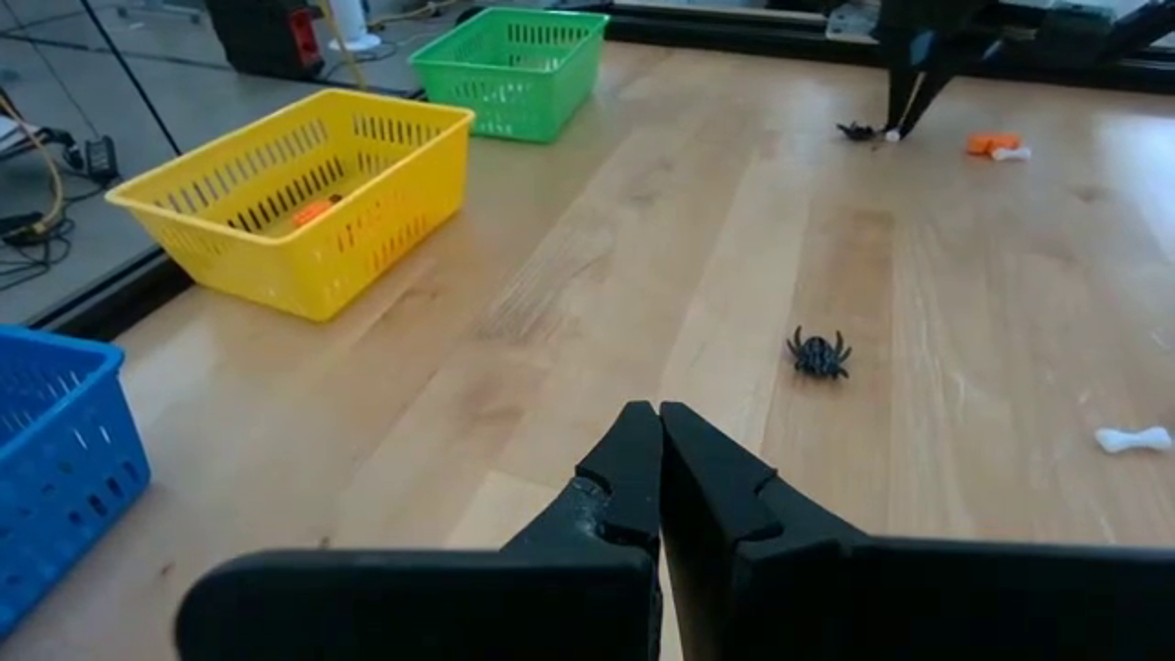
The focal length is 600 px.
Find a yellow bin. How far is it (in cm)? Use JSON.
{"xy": [364, 149], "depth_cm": 37.6}
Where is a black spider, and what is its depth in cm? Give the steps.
Location: (821, 357)
Edges: (793, 350), (847, 356)
Span in pixels = √((847 − 793)² + (356 − 350)²) = 54 px
True span ≈ 2.4 cm
Distance from the camera = focal length × true span ÷ span in pixels = 600 × 2.4 ÷ 54 = 26.7 cm
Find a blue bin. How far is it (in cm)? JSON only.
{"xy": [76, 474], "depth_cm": 18.6}
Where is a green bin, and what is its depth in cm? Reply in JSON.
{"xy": [507, 48], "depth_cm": 51.8}
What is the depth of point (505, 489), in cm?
21.5
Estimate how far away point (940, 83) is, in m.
0.400
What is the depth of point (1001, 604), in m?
0.034
